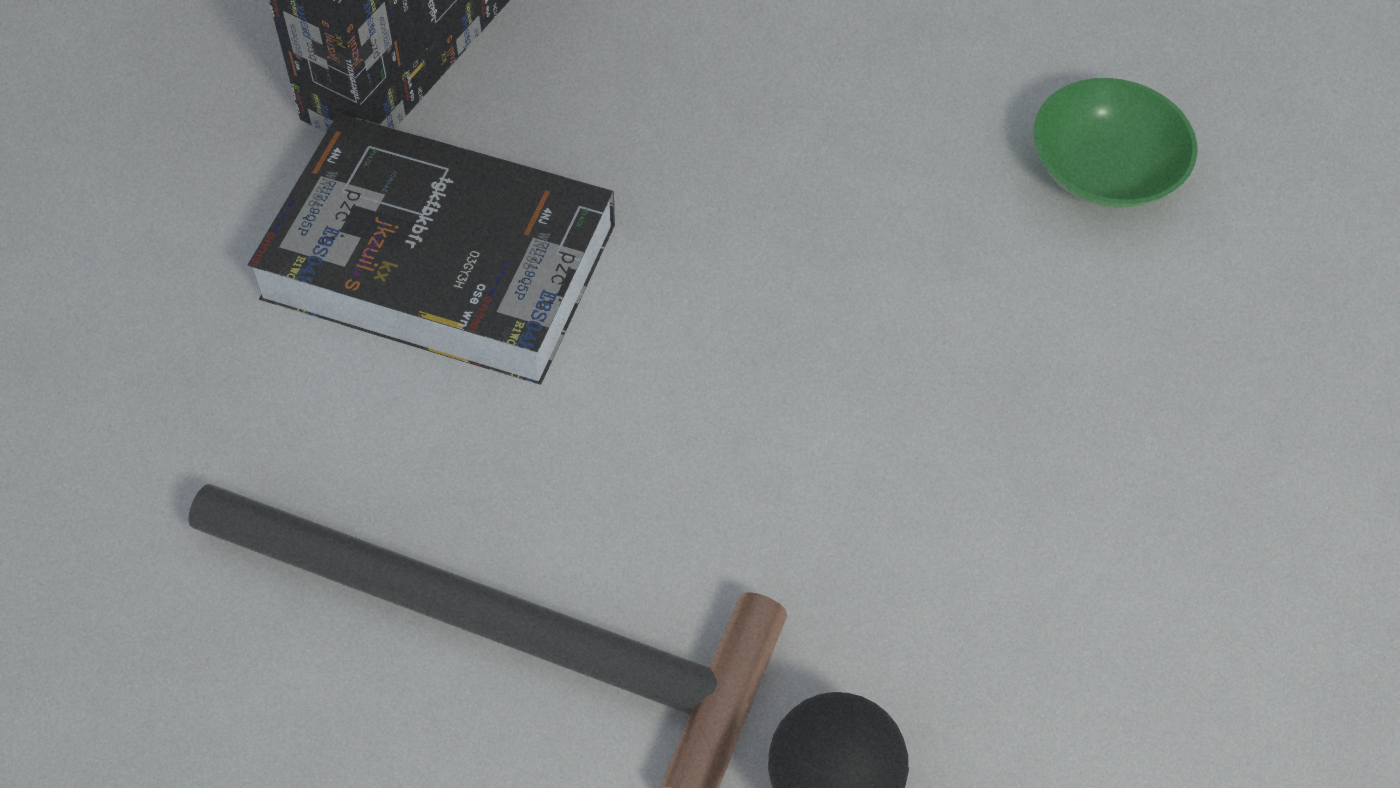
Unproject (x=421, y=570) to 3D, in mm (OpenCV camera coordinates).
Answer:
(-142, 90, 888)

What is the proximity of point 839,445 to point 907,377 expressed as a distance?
0.061 meters

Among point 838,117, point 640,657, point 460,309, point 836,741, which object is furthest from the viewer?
point 838,117

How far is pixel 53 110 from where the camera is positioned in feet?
3.533

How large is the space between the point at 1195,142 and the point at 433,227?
1.495ft

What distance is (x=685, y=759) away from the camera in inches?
32.94

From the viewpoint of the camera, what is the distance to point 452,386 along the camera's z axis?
3.202 ft

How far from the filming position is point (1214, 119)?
3.583 feet

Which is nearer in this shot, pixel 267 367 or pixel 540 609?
pixel 540 609

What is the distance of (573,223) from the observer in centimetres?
99.6

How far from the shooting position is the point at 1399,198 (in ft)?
3.482

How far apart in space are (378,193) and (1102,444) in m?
0.434

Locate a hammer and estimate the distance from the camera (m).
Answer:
[530, 626], 0.872 m

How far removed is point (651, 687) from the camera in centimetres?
86.1

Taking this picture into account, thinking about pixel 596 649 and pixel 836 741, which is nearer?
pixel 836 741

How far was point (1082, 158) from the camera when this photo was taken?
1.068 meters

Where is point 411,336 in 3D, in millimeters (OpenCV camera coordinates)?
(-163, -32, 984)

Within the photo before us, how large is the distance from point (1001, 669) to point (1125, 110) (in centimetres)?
38.2
